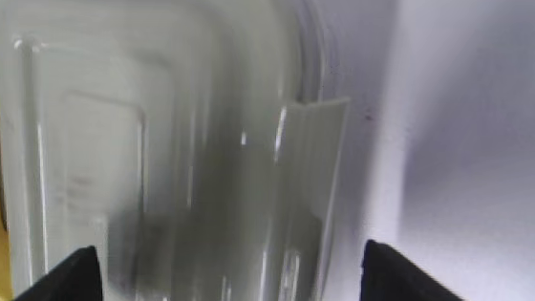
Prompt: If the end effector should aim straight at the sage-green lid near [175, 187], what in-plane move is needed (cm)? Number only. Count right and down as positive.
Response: (-1.3, -2.6)

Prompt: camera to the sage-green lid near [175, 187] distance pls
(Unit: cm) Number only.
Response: 10.9

